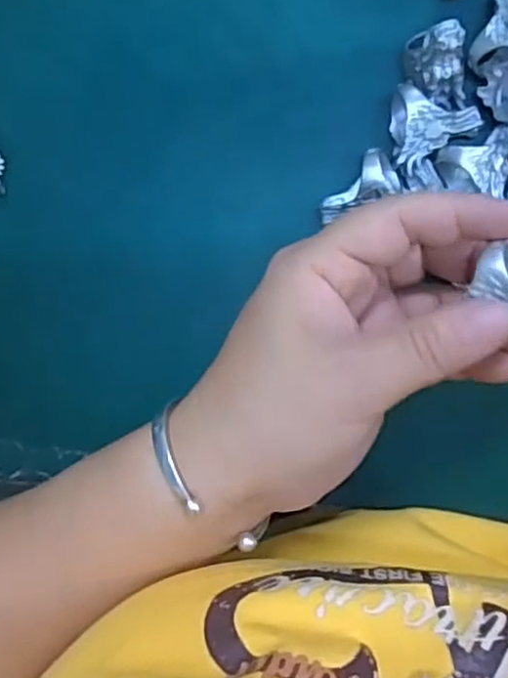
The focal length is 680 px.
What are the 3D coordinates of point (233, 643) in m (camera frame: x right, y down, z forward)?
(-0.005, 0.084, 0.194)

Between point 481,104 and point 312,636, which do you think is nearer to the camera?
point 312,636

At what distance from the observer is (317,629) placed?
0.20 meters

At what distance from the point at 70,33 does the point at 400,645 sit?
0.28 metres

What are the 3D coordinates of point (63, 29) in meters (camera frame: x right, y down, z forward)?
(-0.089, -0.144, 0.311)

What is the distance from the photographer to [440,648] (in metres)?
0.21

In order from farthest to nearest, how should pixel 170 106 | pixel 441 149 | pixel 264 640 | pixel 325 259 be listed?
pixel 170 106 → pixel 441 149 → pixel 325 259 → pixel 264 640

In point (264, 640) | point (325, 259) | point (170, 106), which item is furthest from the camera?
point (170, 106)

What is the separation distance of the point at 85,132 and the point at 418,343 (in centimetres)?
19.3

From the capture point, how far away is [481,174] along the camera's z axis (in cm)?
26.6

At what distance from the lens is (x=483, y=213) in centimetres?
20.7

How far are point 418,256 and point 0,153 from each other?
0.20m

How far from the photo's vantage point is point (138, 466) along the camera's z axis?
22.5cm

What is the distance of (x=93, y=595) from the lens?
23.2cm

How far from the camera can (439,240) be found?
0.703ft

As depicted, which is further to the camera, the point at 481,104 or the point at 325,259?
the point at 481,104

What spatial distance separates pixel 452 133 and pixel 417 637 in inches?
7.40

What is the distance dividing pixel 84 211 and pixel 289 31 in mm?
123

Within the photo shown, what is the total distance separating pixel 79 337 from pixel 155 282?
1.77 inches

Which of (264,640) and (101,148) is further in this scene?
(101,148)

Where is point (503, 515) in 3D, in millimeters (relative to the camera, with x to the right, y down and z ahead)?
(106, 74, 292)

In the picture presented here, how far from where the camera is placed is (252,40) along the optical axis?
0.30 meters

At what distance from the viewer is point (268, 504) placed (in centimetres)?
23.2
